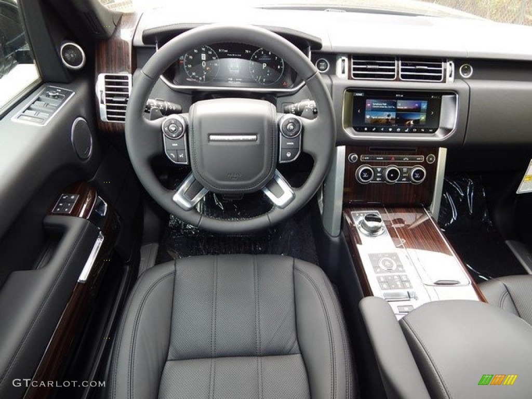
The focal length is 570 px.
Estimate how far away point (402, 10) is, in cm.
153.2
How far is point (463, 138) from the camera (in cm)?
135.4
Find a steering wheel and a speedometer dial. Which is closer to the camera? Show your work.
Steering wheel: at (228, 136), depth ≈ 109.4 cm
Speedometer dial: at (201, 64), depth ≈ 125.0 cm
Compare the depths: 109.4 < 125.0
Closer to the camera: steering wheel
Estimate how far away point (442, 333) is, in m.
0.881
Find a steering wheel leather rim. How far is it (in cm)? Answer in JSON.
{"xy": [152, 132], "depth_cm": 109.5}
